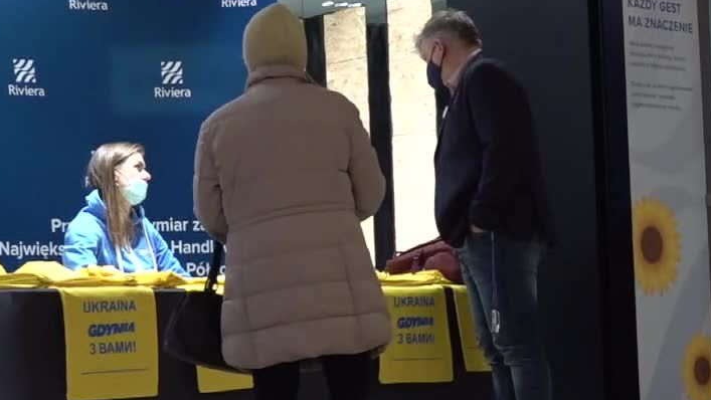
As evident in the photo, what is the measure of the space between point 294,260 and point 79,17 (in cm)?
454

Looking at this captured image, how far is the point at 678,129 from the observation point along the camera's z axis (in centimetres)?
686

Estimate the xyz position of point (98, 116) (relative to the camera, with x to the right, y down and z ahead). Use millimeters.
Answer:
(-1398, -458, 8458)

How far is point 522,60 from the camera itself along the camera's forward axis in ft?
22.5

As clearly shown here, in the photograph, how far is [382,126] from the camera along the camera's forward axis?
12.4 m

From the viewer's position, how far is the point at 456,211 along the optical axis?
5790mm

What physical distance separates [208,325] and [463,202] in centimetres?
158

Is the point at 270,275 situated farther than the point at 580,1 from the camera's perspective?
No

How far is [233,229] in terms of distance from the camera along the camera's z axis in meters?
4.40

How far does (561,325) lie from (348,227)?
2.52 metres

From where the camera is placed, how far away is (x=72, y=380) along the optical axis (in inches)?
208

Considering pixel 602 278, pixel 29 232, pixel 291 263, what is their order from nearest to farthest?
pixel 291 263, pixel 602 278, pixel 29 232

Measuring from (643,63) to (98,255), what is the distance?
99.4 inches

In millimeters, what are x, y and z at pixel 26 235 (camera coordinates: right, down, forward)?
(-1730, 186, 8152)

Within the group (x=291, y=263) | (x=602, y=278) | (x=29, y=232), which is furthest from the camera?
(x=29, y=232)

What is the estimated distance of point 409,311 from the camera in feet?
20.5

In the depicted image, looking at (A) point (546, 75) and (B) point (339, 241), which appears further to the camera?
(A) point (546, 75)

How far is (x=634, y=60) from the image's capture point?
6670 mm

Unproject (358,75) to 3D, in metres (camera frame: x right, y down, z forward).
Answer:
(0.02, -0.96, 12.24)

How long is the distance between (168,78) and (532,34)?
2.53 m

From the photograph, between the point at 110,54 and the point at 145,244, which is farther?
the point at 110,54

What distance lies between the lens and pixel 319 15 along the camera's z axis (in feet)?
39.8

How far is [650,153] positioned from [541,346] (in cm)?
128
